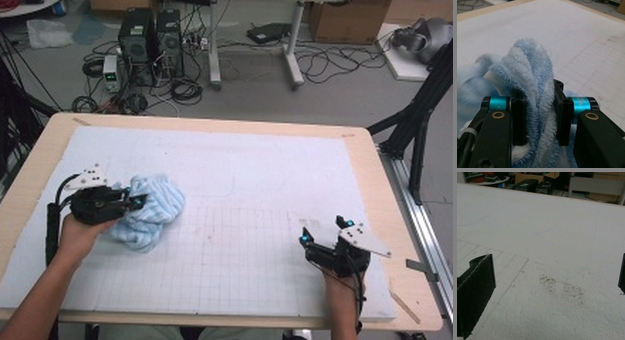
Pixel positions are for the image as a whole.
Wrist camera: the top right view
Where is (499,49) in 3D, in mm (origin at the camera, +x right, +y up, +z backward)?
(-81, 66, -287)

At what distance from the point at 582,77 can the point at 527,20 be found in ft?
0.761

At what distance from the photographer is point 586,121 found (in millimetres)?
70

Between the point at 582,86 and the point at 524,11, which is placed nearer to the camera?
the point at 582,86

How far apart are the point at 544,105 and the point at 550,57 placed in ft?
0.733

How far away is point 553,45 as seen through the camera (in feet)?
1.111

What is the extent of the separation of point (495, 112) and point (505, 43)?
26.1 cm

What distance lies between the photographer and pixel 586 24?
0.461 metres

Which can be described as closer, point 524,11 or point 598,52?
point 598,52

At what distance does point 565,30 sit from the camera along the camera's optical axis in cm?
40.7

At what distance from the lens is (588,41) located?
0.387 m

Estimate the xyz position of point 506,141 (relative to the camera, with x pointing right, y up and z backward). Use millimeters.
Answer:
(-13, -21, -54)

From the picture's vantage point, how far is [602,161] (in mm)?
53

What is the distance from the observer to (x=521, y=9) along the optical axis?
0.456 meters

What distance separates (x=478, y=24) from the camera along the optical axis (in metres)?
0.343

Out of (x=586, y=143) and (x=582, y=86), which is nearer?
(x=586, y=143)

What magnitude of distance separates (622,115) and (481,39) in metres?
0.285
